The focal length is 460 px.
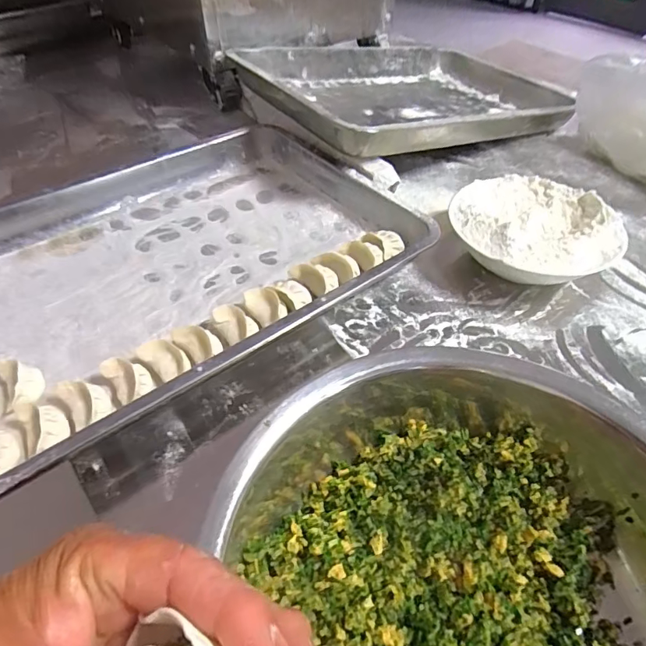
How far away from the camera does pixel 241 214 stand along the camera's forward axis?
561 mm

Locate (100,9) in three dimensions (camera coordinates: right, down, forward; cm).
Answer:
(-47.3, -66.4, 97.7)

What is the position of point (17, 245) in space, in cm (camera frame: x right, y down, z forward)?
(-34.1, -8.7, 51.6)

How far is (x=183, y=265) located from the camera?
0.502 meters

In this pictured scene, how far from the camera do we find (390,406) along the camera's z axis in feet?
1.178

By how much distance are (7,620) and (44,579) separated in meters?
0.012

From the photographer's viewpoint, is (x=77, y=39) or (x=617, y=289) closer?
(x=617, y=289)

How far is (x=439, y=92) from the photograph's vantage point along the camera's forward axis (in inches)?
31.40

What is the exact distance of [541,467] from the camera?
308 mm

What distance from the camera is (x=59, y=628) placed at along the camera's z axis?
5.04 inches

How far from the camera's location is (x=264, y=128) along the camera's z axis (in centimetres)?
62.5

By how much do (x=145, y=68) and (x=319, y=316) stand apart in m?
0.772

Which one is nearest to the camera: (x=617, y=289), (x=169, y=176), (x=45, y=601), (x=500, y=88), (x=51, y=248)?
(x=45, y=601)

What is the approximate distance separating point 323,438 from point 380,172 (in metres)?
0.320

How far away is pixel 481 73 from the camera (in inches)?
30.78

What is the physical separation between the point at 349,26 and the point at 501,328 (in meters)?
0.609

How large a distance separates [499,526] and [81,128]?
31.89 inches

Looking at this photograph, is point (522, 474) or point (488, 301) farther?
point (488, 301)

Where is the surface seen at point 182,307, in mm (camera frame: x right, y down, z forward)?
(-139, -15, 458)

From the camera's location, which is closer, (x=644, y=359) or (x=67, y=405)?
(x=67, y=405)

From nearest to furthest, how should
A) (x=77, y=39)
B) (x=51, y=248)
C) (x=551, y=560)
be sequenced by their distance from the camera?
(x=551, y=560)
(x=51, y=248)
(x=77, y=39)

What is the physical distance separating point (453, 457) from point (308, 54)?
2.136 ft

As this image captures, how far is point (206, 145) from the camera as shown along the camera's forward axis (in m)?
0.593
